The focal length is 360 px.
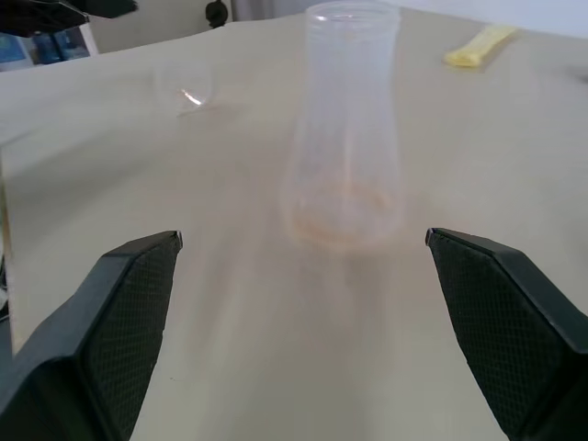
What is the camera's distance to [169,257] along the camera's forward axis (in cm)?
9.2

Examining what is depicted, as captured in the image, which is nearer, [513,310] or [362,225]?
[513,310]

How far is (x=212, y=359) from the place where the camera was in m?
0.183

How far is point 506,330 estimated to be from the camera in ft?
0.222

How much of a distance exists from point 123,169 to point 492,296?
32.7 centimetres

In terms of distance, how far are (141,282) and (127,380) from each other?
0.018m

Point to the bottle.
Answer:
[349, 139]

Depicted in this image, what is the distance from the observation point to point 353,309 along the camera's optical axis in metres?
0.202

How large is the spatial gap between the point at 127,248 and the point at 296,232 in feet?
0.586

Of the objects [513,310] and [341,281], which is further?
[341,281]

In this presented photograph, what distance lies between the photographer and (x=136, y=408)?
0.228 feet

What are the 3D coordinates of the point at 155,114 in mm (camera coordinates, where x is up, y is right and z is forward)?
(122, -153, 415)

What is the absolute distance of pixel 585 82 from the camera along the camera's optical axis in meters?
0.446

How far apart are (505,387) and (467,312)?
17 millimetres

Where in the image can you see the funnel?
(187, 89)

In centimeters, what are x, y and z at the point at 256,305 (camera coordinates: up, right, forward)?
(-4.9, -1.8, 20.8)

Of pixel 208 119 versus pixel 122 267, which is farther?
pixel 208 119

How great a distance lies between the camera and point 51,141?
1.250ft

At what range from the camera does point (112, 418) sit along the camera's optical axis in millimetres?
61
